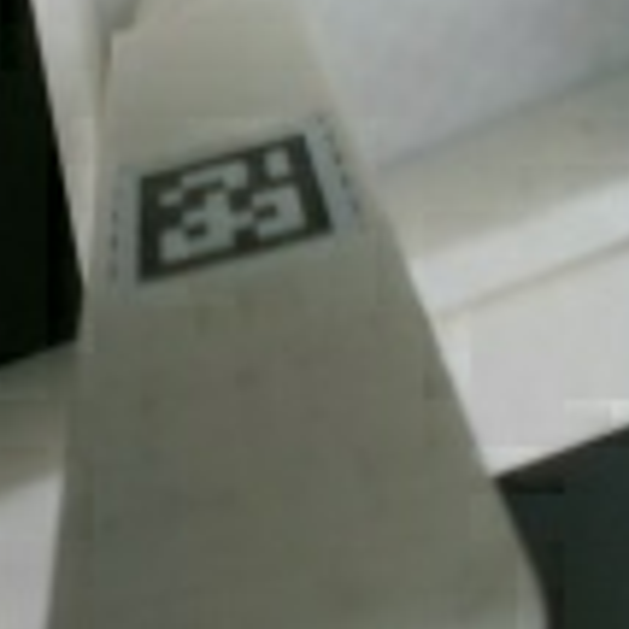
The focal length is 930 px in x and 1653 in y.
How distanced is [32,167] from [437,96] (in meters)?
0.083

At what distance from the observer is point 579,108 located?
0.192 meters

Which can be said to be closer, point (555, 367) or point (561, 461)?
point (555, 367)

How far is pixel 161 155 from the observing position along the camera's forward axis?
0.122 metres

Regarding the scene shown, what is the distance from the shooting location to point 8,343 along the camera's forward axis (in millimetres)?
191

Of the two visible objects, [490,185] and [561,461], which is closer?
[490,185]

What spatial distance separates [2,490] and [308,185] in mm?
87

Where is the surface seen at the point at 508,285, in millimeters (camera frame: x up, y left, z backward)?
(3, -35, -174)

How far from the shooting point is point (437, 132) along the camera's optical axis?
193 millimetres

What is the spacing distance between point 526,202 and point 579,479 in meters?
0.061

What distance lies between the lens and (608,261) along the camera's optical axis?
176 millimetres

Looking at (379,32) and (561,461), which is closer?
(379,32)

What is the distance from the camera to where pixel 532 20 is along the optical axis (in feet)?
0.623

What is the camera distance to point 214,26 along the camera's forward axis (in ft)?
0.498

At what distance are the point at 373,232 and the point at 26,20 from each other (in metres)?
0.100

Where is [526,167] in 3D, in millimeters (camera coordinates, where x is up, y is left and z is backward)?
(16, -40, -183)

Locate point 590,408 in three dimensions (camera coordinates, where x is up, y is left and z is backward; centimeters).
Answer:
(-1.0, -5.1, -18.3)

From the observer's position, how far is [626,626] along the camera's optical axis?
0.775ft

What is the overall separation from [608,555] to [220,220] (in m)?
0.150

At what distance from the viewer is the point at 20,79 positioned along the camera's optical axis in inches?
6.99
